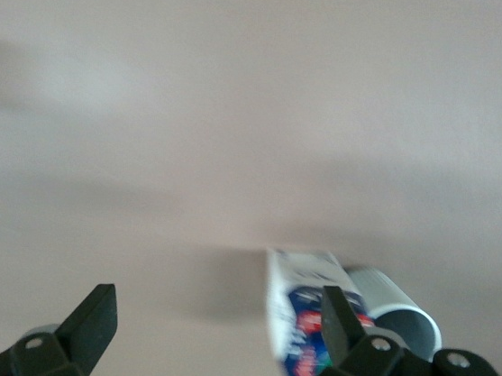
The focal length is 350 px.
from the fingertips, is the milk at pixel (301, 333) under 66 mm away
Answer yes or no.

No

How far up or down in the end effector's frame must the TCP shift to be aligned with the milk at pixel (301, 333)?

Down 74 mm

